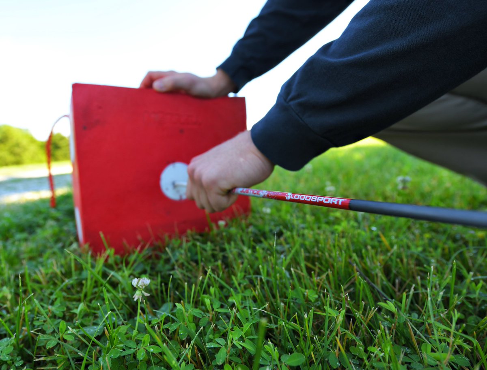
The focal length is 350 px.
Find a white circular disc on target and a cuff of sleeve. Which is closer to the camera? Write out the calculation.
White circular disc on target: pixel (175, 180), depth ≈ 69.0 cm
Cuff of sleeve: pixel (287, 138), depth ≈ 43.5 cm
Depths: 43.5 < 69.0
Closer: cuff of sleeve
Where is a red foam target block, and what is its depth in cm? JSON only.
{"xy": [141, 159], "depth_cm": 65.3}
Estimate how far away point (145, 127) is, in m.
0.654
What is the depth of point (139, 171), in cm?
65.2
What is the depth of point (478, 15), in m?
0.341
